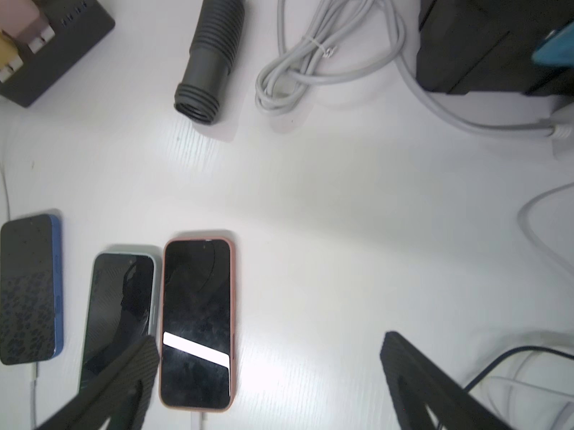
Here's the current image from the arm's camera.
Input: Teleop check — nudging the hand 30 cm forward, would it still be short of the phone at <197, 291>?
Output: no
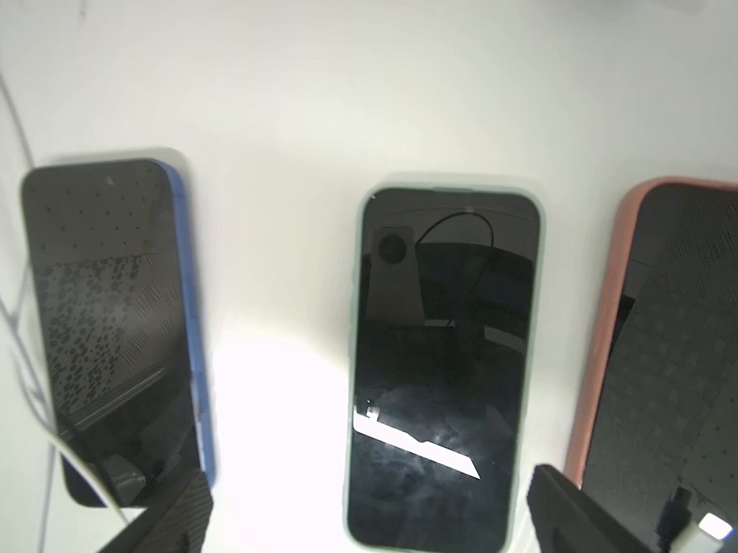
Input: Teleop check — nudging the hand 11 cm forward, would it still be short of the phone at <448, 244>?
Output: no
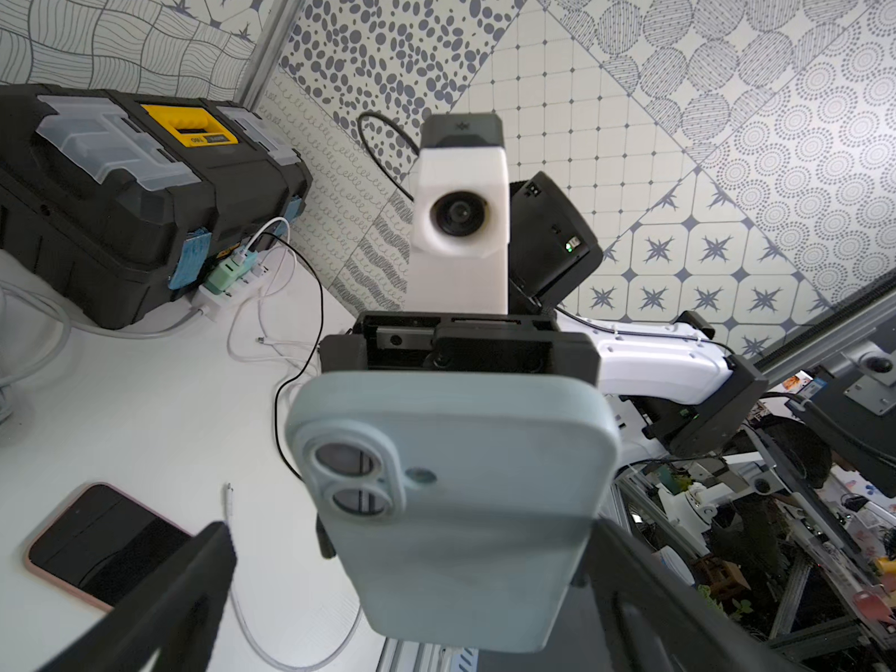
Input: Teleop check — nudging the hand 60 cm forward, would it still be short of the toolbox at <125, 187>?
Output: no
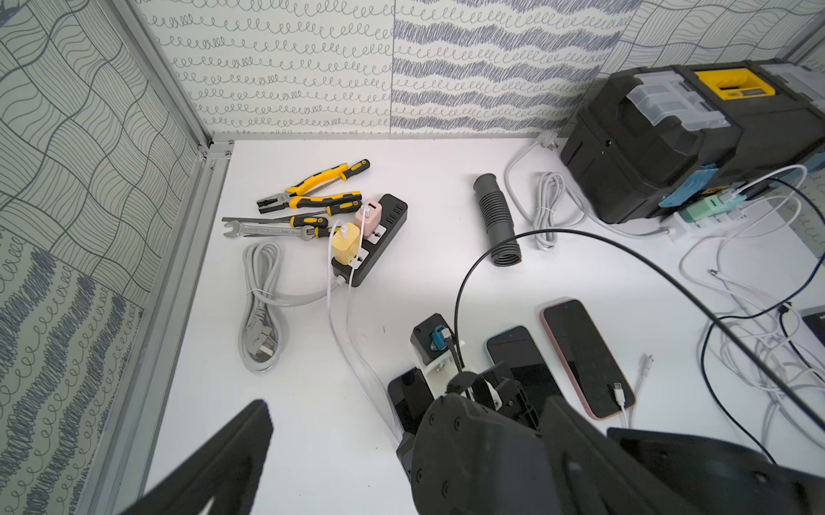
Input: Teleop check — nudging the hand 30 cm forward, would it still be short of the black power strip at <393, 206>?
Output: yes
